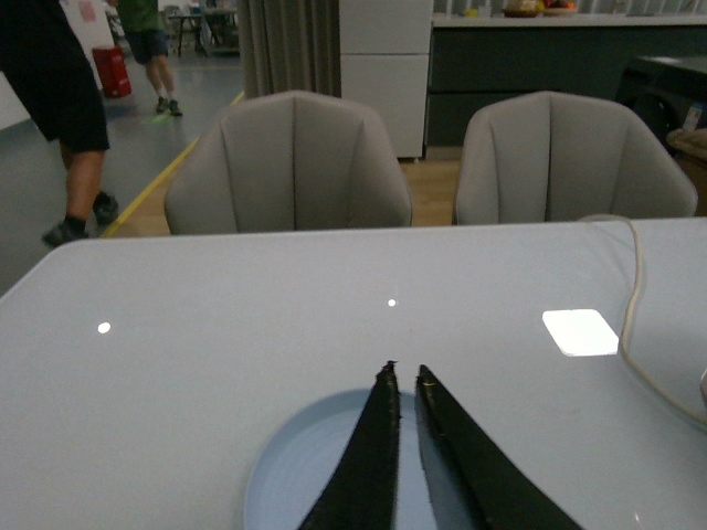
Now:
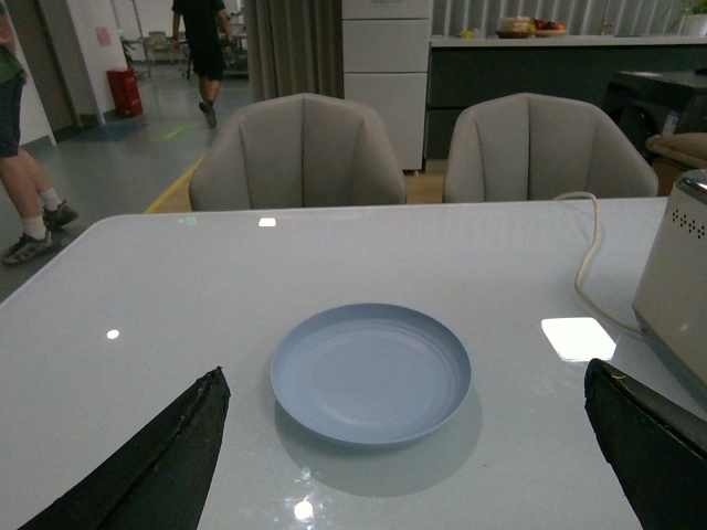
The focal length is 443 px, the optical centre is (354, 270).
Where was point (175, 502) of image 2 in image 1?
on the gripper
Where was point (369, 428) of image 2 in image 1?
out of view
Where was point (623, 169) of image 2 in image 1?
[658, 182]
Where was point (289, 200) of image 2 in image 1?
[280, 212]
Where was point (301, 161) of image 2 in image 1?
[291, 170]
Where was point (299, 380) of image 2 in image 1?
[283, 505]
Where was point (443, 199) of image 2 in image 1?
[453, 218]
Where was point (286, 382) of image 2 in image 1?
[265, 511]
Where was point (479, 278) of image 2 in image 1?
[504, 337]
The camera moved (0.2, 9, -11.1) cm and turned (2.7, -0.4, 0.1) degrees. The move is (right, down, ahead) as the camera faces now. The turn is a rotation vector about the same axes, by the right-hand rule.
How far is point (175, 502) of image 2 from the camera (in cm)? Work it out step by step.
Match in image 1: it moves with the camera, so can't triangulate
Depth by eye ≈ 7.7 cm
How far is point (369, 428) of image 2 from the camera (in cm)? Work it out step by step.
Match in image 1: out of view, so can't triangulate
Depth by eye ≈ 39.2 cm
